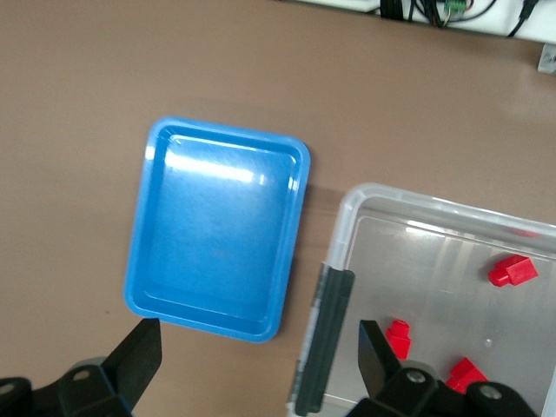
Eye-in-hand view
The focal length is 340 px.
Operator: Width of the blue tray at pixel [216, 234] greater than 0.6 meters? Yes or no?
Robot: No.
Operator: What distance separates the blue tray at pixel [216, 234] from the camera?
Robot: 57 centimeters.
